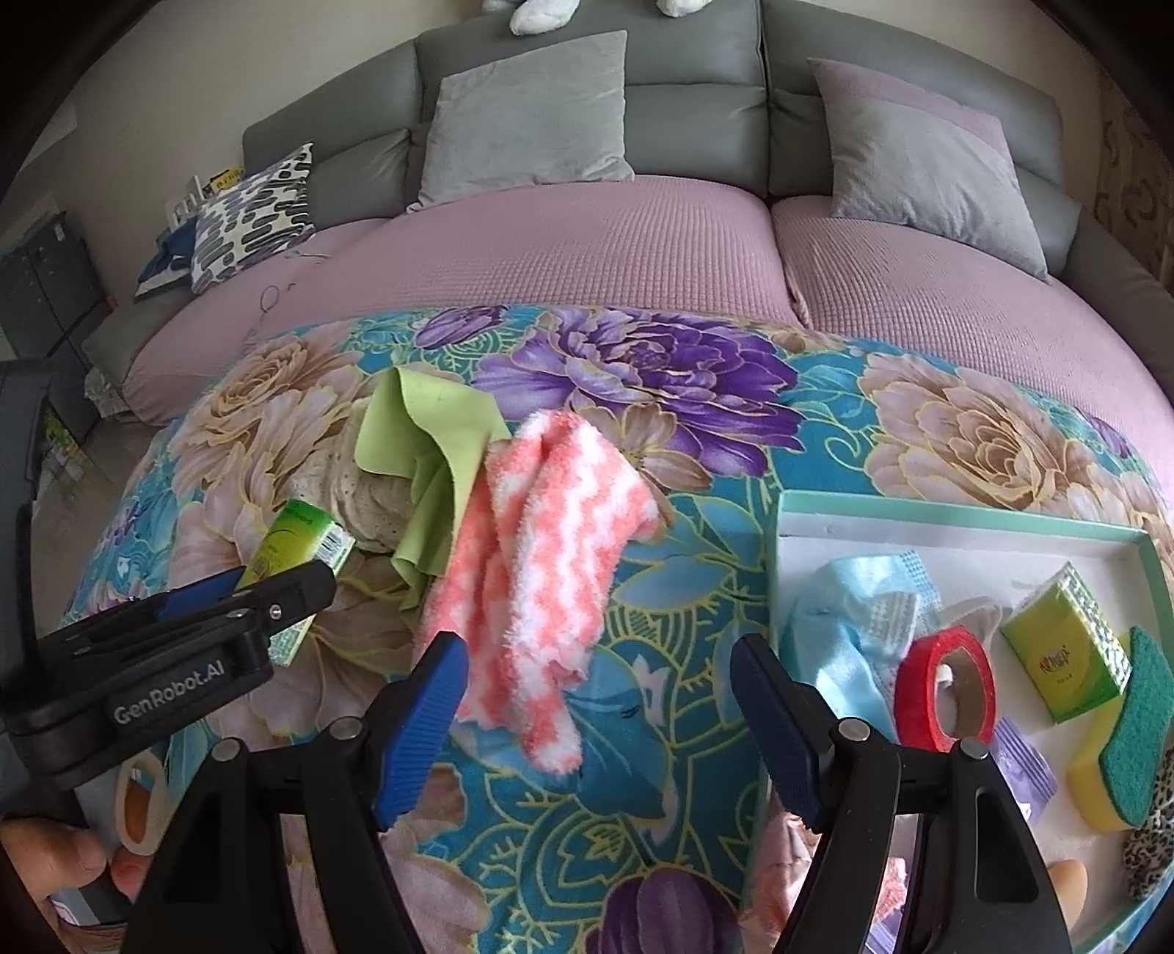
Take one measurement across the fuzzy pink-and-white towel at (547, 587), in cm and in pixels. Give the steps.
Real size ≈ 6.0 cm
Edge pixels: (451, 556), (605, 607)
Size in the image = √((605 - 451)² + (607 - 556)²) = 162 px
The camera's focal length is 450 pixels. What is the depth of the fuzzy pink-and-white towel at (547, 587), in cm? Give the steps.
Distance from the camera = focal length · real size / size in the image = 450 · 6.0 / 162 = 16.7 cm
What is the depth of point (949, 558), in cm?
16.4
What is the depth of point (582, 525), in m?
0.16
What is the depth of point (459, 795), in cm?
14.2
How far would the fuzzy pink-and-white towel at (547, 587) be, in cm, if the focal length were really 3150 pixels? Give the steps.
Distance from the camera = focal length · real size / size in the image = 3150 · 6.0 / 162 = 116.7 cm
